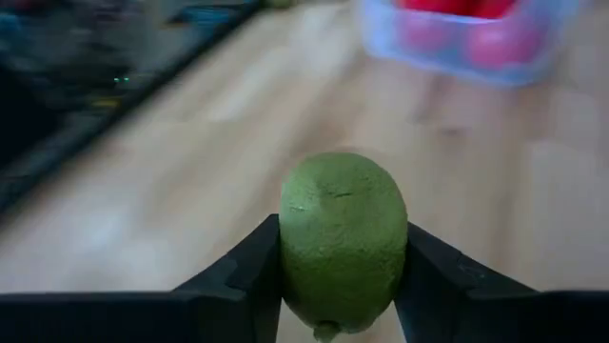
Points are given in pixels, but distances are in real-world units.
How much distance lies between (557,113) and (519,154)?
58mm

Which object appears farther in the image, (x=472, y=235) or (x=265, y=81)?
(x=265, y=81)

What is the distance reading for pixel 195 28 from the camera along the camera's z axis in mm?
492

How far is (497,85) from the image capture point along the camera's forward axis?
11.00 inches

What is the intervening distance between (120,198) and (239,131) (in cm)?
12.5

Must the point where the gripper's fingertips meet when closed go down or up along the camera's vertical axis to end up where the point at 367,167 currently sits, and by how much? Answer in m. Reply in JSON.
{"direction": "up", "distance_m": 0.021}

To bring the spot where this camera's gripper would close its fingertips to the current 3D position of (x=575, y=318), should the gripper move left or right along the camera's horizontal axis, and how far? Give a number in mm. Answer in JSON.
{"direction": "right", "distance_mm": 23}

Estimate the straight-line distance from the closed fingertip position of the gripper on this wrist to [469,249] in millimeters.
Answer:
119

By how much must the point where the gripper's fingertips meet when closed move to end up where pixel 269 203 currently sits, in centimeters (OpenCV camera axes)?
(-3.9, 0.3, 13.1)

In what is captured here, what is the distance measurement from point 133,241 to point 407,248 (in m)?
0.230

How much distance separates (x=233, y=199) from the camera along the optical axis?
25.0 centimetres

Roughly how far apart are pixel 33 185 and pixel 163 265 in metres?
0.204

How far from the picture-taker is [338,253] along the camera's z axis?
80 mm

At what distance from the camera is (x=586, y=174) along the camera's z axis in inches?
7.98

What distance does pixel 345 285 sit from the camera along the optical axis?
8.0cm

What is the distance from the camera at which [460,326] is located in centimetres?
6.2

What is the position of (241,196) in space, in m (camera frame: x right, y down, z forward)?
(-0.053, 0.018, 0.251)

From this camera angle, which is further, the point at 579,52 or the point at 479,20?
the point at 579,52

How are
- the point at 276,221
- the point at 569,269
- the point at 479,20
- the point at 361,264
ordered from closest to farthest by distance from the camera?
the point at 361,264 → the point at 276,221 → the point at 569,269 → the point at 479,20

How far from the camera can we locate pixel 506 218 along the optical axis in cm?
19.3

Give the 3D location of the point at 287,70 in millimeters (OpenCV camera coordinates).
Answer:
(-23, -126, 373)

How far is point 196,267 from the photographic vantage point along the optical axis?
0.215 meters

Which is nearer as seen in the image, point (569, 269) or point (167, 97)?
point (569, 269)

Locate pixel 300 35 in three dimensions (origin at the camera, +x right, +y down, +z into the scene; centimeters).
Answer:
(-1.0, -19.7, 43.5)

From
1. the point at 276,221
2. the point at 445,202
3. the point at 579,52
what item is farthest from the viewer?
the point at 579,52

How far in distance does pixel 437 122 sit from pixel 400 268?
211 mm

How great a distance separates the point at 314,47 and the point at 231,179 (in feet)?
0.756
